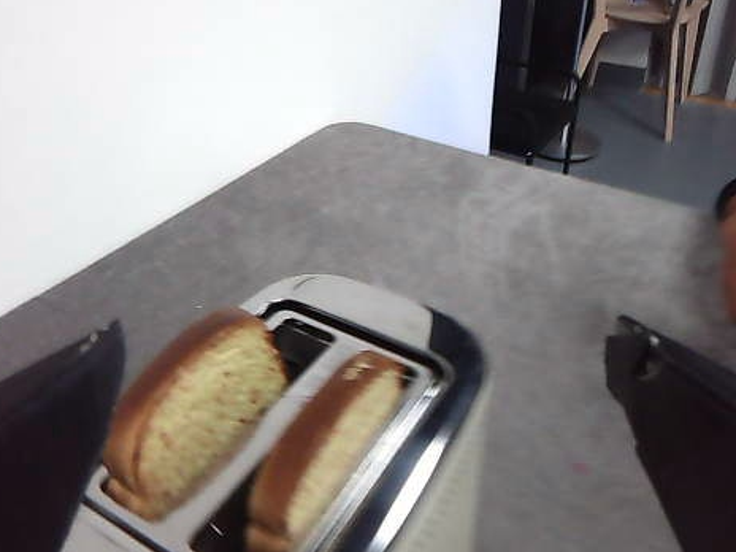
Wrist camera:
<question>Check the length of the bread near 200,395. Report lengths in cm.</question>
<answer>Approx. 10.5 centimeters.</answer>
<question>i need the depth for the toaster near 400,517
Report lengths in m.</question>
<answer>Approx. 0.314 meters.</answer>
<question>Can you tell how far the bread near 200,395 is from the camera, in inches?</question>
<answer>Approx. 13.6 inches.</answer>
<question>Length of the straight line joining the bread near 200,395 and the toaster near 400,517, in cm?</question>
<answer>Approx. 10.9 centimeters.</answer>
